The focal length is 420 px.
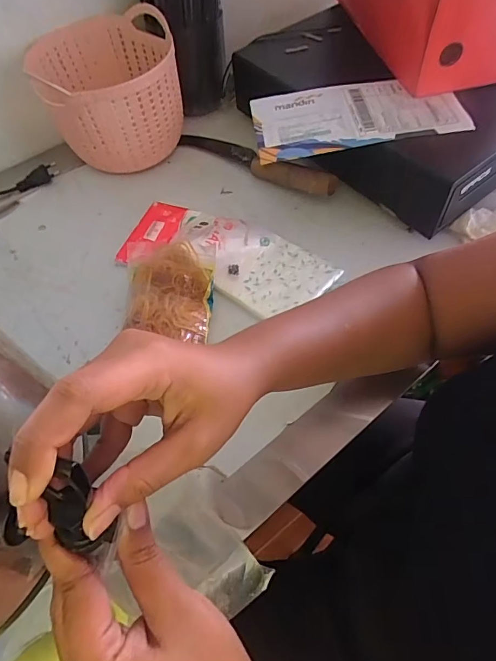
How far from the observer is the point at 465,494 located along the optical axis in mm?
472

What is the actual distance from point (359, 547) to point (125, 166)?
1.814ft

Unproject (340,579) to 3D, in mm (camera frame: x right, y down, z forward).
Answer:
(100, 269, 461)

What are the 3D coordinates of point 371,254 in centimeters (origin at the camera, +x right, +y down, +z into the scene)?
(14.4, -8.9, 48.7)

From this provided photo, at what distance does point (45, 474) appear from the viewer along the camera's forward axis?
15.9cm

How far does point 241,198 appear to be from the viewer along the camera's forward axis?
0.550m

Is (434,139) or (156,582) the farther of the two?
(434,139)

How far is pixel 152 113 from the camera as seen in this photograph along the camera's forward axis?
512 millimetres

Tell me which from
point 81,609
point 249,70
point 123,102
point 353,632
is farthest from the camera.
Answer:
point 249,70

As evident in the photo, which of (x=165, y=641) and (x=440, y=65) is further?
(x=440, y=65)

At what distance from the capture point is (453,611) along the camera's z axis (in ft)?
1.406

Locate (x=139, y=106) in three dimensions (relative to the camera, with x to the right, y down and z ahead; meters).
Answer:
(-0.127, -0.263, 0.494)

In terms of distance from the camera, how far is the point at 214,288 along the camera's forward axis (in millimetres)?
464

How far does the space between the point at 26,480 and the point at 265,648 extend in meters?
0.380

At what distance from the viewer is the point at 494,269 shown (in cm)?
29.7

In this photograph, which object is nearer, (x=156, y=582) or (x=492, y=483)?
(x=156, y=582)

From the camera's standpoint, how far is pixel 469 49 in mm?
437

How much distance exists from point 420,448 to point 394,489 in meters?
0.057

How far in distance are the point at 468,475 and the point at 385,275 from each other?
0.886 ft

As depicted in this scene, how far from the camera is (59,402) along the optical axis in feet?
0.533

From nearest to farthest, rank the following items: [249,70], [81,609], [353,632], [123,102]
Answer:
[81,609]
[353,632]
[123,102]
[249,70]

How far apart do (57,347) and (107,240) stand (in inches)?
5.75

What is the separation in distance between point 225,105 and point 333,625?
686mm
